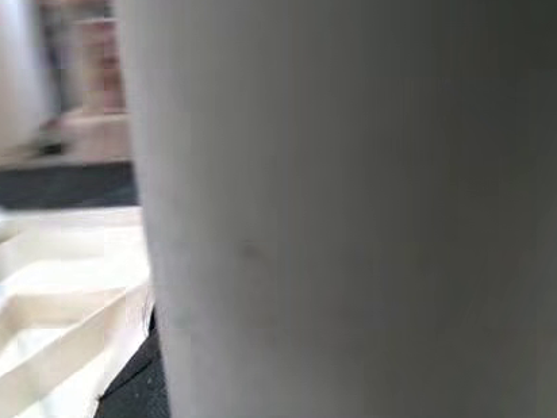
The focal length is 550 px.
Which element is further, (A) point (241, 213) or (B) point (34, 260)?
(B) point (34, 260)

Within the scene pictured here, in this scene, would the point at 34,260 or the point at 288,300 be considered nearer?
the point at 288,300

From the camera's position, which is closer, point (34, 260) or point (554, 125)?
point (554, 125)

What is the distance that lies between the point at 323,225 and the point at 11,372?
34.1cm

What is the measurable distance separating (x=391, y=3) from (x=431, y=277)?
22 mm

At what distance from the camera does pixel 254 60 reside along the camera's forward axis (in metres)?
0.043

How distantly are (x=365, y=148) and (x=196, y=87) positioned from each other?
15 mm

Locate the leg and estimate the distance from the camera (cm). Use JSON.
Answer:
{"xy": [385, 209], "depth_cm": 4.5}

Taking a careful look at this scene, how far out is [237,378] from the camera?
0.055 m

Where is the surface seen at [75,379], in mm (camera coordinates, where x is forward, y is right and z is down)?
(340, -127, 107)

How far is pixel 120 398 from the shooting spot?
0.071 m

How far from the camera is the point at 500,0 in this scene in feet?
0.128

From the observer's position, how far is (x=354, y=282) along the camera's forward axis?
4.7cm

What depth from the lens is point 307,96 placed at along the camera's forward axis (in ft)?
0.141

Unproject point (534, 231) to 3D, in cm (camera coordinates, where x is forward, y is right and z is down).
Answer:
(4.5, 2.1, 0.2)

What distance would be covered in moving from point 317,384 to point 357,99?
27mm

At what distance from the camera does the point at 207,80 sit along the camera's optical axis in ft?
0.149

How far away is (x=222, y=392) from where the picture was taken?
0.057 meters
